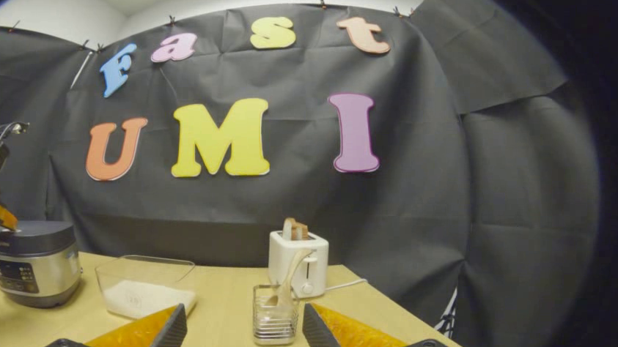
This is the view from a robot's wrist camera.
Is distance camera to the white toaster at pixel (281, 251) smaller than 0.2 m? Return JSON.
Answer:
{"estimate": false}
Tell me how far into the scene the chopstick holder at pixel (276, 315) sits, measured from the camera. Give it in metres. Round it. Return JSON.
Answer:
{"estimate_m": 0.32}
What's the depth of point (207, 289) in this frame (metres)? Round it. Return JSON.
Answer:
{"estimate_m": 0.52}
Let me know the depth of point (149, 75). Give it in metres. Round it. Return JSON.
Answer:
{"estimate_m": 0.83}
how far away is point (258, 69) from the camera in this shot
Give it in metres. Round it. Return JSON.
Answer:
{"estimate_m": 0.86}
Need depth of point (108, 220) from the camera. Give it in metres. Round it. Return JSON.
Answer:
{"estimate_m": 0.69}
